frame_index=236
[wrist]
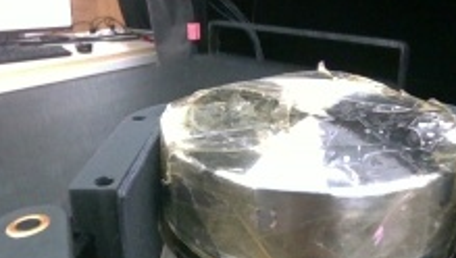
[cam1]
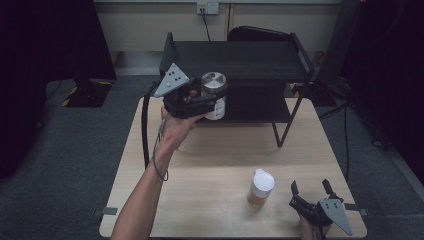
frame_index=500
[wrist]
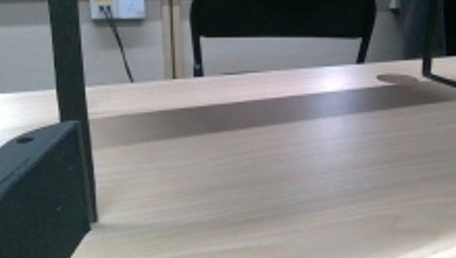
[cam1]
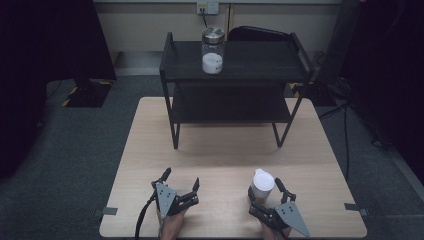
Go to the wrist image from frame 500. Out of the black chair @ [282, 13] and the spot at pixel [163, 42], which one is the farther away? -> The spot at pixel [163, 42], it's more distant.
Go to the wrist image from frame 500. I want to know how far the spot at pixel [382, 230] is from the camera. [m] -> The camera is 0.23 m from the spot at pixel [382, 230].
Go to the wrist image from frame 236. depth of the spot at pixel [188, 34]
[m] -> Close to 1.56 m.
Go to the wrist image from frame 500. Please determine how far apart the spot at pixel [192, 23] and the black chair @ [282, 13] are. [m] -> About 0.22 m.
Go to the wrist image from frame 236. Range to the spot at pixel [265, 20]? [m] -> It's roughly 1.59 m from the lens.
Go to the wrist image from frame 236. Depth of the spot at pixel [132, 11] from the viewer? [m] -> About 1.95 m from the camera.
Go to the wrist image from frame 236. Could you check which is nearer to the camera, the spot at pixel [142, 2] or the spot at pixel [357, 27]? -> That would be the spot at pixel [357, 27].
